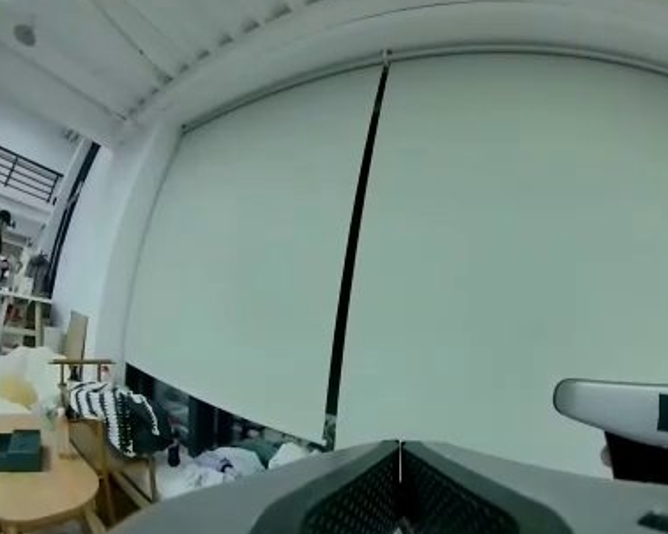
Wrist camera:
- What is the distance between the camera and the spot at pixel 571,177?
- The distance between the lens and the spot at pixel 571,177 is 70.3 cm.
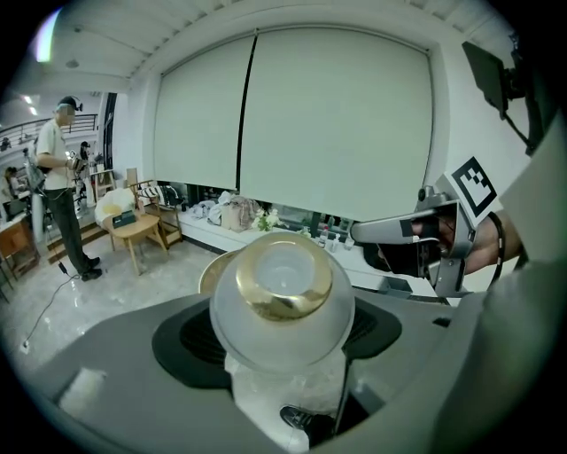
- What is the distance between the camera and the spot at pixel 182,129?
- The distance between the lens and the spot at pixel 182,129 is 124.8 cm.
